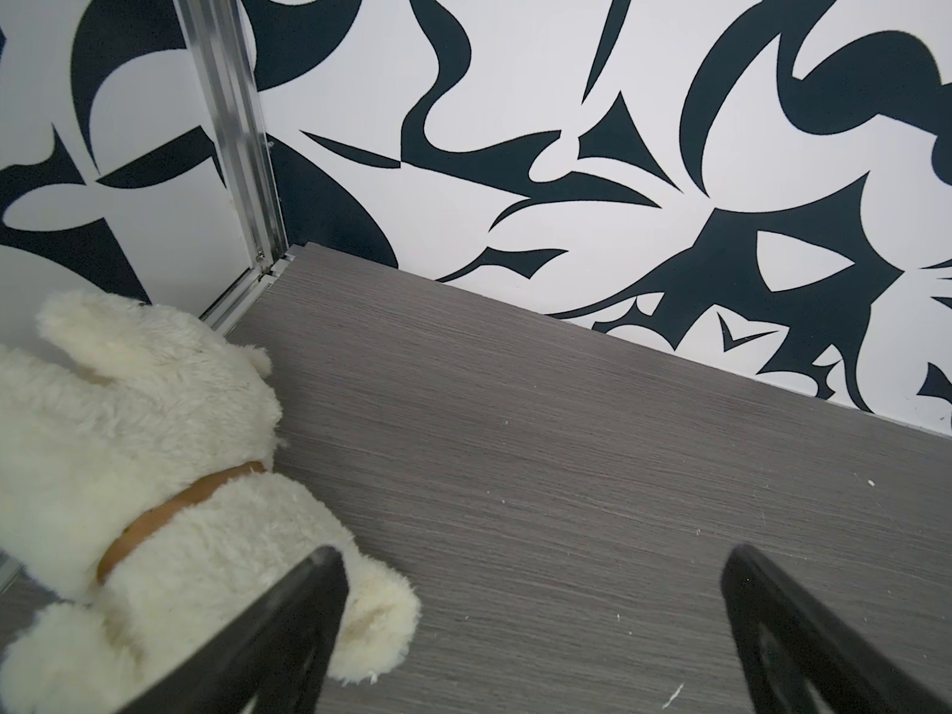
What's the along-axis gap between the gripper tips and the white plush toy? Answer: Around 3.6 in.
In the left-right direction, how far is the white plush toy from the fingers? Answer: 8.4 in to the left.
